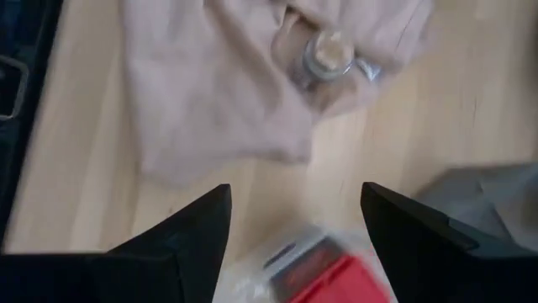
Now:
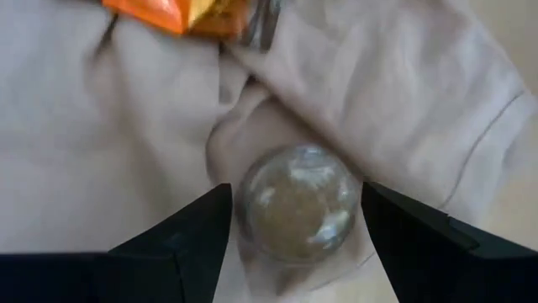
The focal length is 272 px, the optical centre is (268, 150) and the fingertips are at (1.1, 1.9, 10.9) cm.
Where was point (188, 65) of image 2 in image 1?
[255, 5]
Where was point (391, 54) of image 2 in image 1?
out of view
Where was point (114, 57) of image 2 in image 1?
[214, 4]
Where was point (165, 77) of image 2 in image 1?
[245, 13]
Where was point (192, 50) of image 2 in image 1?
out of view
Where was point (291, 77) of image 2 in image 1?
[309, 3]
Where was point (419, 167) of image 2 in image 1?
[379, 41]
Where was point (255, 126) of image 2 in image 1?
[294, 35]
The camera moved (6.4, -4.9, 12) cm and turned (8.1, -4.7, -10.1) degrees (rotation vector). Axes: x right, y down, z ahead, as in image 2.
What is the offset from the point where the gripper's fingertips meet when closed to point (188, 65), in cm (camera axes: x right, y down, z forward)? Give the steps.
Match in image 1: (255, 5)
Lens distortion: small
With the camera's turn undone = (255, 5) rotated by (-8.1, 4.7, 10.1) degrees = (298, 53)
Disparity in x = 298 - 188 = 110 px
Pixels from centre = 298 - 268 = 30 px
Depth = (focal length * move right - pixels from centre * move ahead) / disparity = (272 * 6.4 - 30 * 12) / 110 = (1740.8 - 360) / 110 = 1380.8 / 110 = 12.6 cm
Right of the camera = (x - centre x) * depth / focal length = (188 - 268) * 12.6 / 272 = -3.7 cm
Down from the camera = (y - centre y) * depth / focal length = (65 - 150) * 12.6 / 272 = -3.9 cm
Offset = (right, down, depth) - fingertips = (-3.7, -3.9, 12.6) - (1.1, 1.9, 10.9) = (-4.8, -5.8, 1.7) cm
Between the fingers? no
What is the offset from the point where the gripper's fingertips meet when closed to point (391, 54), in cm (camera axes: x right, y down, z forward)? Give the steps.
Match in image 1: out of view, so can't triangulate
Depth: about 12.4 cm
Right of the camera = (x - centre x) * depth / focal length = (391 - 268) * 12.4 / 272 = 5.6 cm
Down from the camera = (y - centre y) * depth / focal length = (54 - 150) * 12.4 / 272 = -4.4 cm
Offset = (right, down, depth) - fingertips = (5.6, -4.4, 12.4) - (1.1, 1.9, 10.9) = (4.5, -6.3, 1.5) cm
Between the fingers? no
